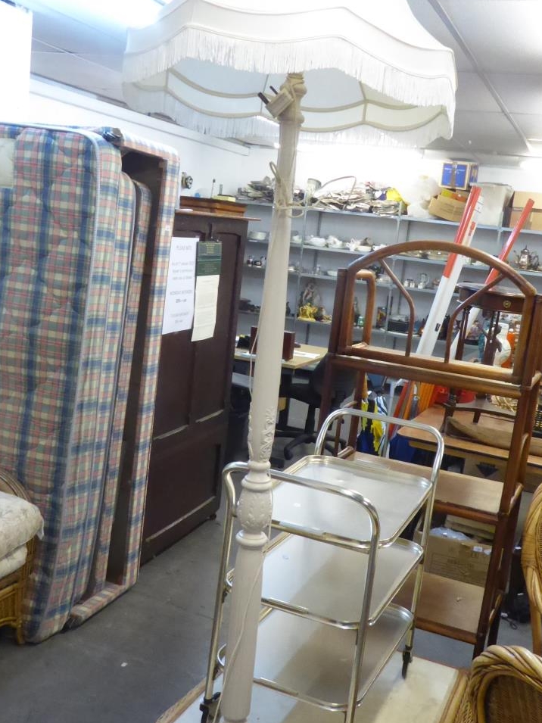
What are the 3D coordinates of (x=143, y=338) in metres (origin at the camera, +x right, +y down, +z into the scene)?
(-0.47, -0.09, 2.74)

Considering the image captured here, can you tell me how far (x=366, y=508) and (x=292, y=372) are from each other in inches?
144

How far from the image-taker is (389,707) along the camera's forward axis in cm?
190

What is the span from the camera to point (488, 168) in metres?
7.37

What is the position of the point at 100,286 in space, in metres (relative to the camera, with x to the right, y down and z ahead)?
(-0.56, -0.24, 2.43)

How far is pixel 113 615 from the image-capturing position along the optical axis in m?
2.79

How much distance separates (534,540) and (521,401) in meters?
0.39

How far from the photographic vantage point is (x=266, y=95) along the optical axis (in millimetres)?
1235

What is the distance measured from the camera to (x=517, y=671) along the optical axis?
1032 millimetres

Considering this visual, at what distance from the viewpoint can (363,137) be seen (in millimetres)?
1406

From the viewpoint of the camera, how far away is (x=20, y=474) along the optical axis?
2.54 meters

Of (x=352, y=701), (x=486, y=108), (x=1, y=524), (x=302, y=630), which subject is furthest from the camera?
(x=486, y=108)

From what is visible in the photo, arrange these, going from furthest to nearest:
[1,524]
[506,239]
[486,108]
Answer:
[506,239]
[486,108]
[1,524]

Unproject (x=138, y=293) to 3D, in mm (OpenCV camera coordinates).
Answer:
(-477, -246, 2684)

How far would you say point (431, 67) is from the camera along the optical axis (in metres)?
1.02

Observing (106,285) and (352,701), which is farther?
(106,285)

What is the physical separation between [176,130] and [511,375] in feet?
19.5

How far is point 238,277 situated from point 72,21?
65.8 inches

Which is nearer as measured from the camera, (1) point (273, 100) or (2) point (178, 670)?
(1) point (273, 100)

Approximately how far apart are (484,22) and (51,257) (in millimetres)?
1952

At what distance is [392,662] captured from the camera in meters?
2.11

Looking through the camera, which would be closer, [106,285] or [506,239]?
[106,285]

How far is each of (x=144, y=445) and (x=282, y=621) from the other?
1105mm
